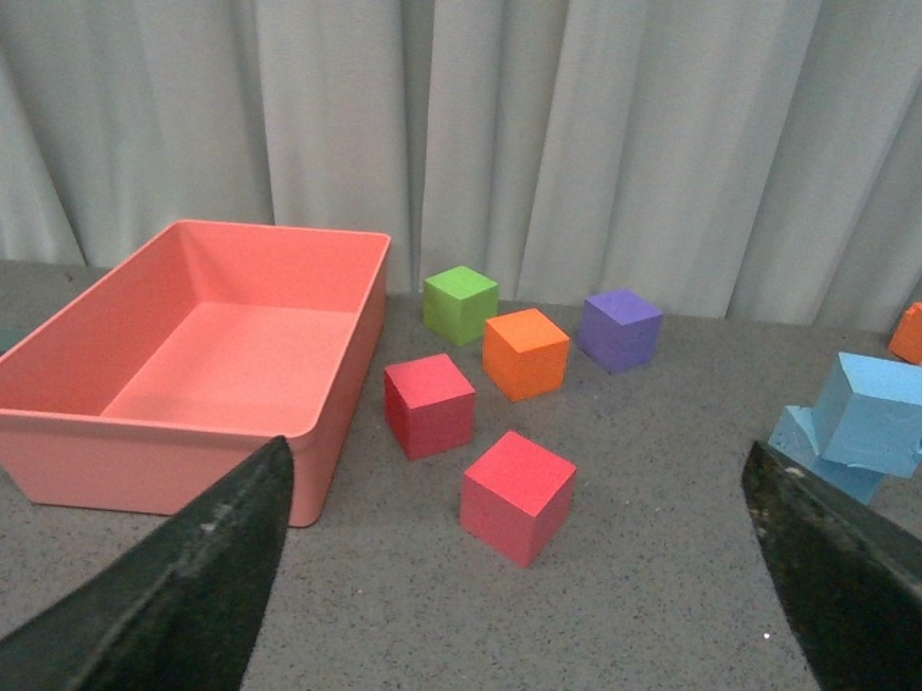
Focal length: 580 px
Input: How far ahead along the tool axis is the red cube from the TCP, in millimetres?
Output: 211
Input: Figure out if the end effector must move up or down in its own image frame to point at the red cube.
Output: down
